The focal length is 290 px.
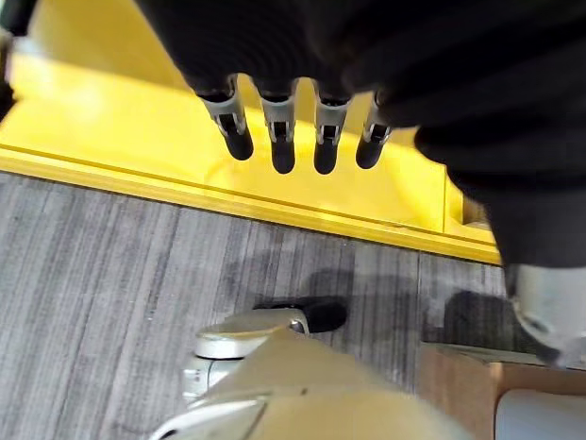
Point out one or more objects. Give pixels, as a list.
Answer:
- yellow ledge (107,123)

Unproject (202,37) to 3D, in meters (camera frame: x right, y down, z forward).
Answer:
(-0.020, -0.041, 0.070)

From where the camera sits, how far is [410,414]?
9.5 centimetres

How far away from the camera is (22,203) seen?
22.29 inches

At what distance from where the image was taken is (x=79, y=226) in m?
0.570

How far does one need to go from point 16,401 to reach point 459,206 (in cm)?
80.2

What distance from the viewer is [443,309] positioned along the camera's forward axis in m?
0.604

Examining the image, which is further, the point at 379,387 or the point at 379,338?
the point at 379,338

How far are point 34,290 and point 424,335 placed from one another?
0.749 m

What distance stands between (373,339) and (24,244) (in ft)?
2.250

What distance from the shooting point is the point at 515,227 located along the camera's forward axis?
5.6 cm

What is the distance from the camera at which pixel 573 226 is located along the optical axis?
0.163 ft

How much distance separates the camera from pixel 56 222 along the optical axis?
1.857 ft

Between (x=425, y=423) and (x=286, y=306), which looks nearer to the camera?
(x=425, y=423)

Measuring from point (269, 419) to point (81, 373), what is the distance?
23.53 inches

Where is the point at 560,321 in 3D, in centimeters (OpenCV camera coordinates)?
(6.3, 2.4, 6.6)

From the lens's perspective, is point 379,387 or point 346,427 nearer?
point 346,427

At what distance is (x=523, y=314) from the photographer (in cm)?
7.1
